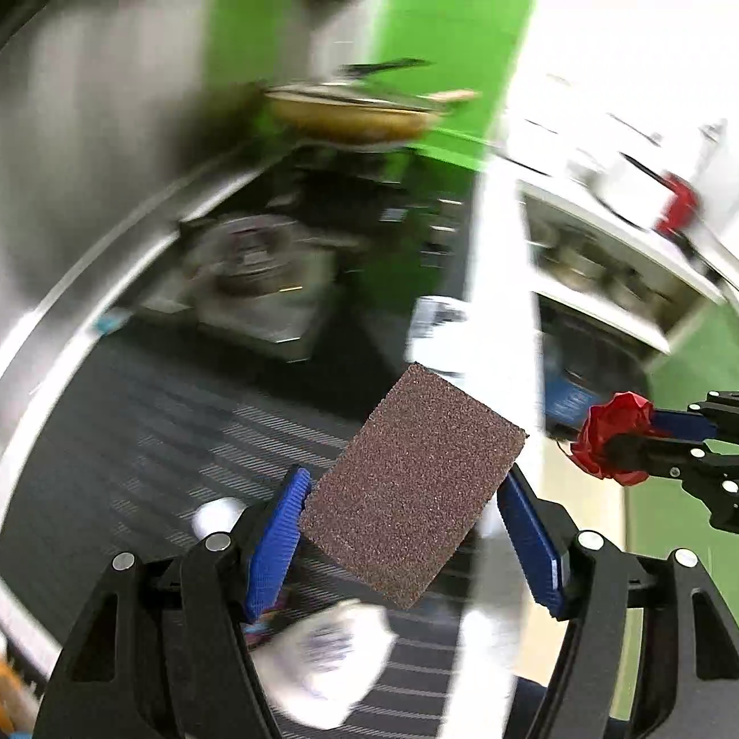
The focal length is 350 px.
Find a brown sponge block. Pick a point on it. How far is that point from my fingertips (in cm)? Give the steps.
Where the fingertips would meet: at (403, 474), depth ≈ 13.1 cm
Brown sponge block: at (411, 483), depth ≈ 10.6 cm
Ahead = object depth - fingertip depth = 10.6 - 13.1 = -2.5 cm
Right of the fingertips ≈ 0.3 cm
Down from the fingertips ≈ -0.4 cm
Straight-line distance = √(ahead² + right² + down²) = √((-2.5)² + 0.3² + (-0.4)²) = 2.5 cm
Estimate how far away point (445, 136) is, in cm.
74.4
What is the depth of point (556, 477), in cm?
117.8
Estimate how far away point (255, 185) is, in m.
0.493
